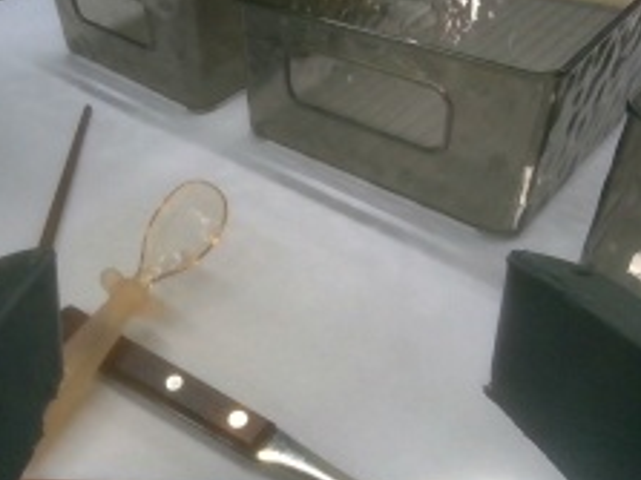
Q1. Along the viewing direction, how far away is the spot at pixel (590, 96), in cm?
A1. About 27.1 centimetres.

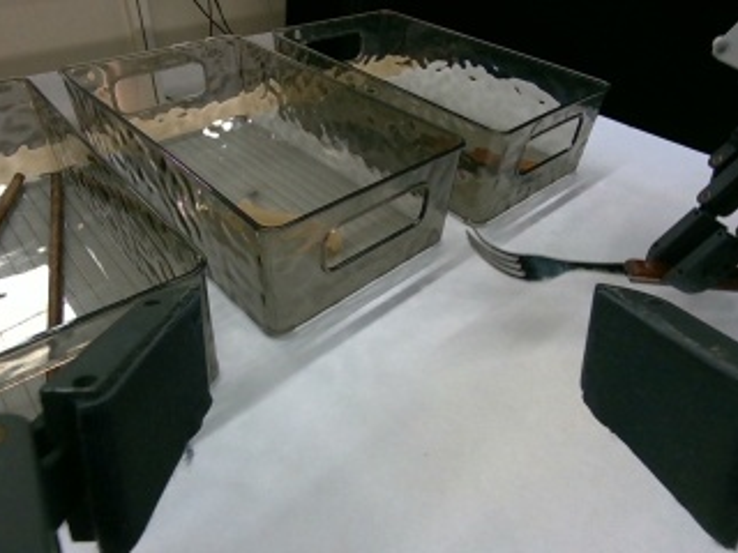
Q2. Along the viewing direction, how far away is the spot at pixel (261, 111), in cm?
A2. About 46.5 centimetres.

